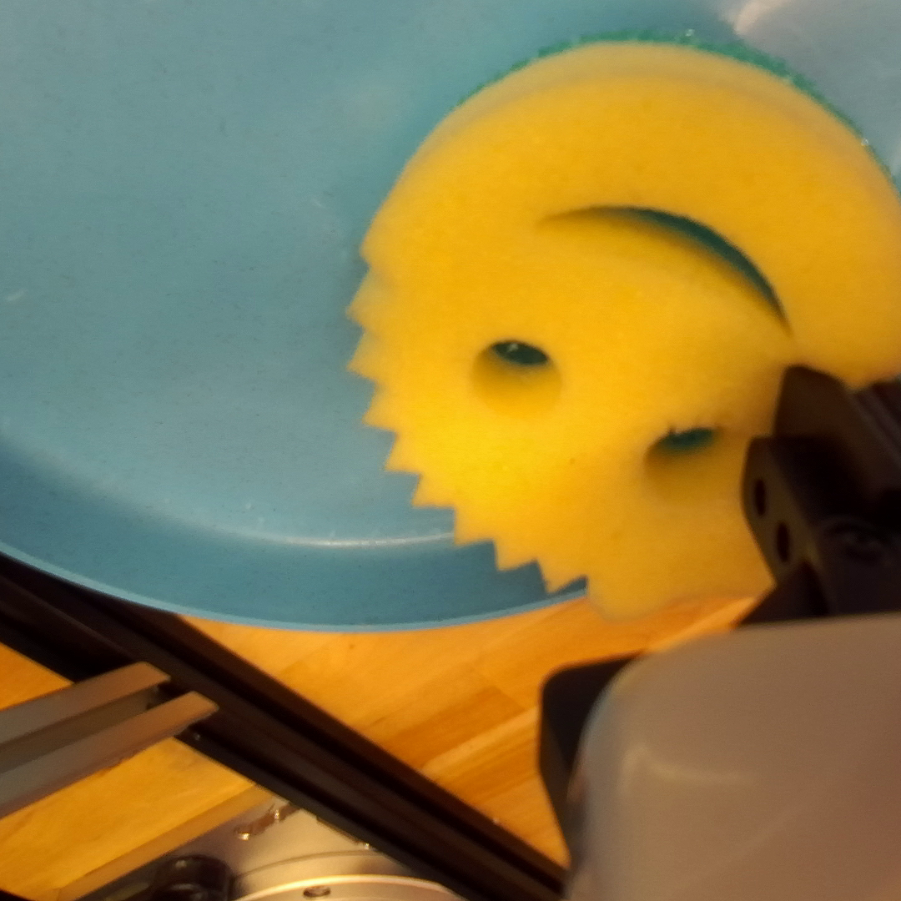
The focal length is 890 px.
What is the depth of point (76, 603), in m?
0.220
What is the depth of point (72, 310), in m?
0.183
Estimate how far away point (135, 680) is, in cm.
21.9
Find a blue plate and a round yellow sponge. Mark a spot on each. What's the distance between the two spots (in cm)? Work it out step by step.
Blue plate: pixel (103, 335), depth ≈ 18.7 cm
Round yellow sponge: pixel (618, 319), depth ≈ 14.6 cm
Offset across the image ≈ 10.2 cm
Depth offset = 18.7 - 14.6 = 4.1 cm
Straight-line distance = √(offset across the image² + depth offset²) = √(10.2² + 4.1²) = 11.0 cm
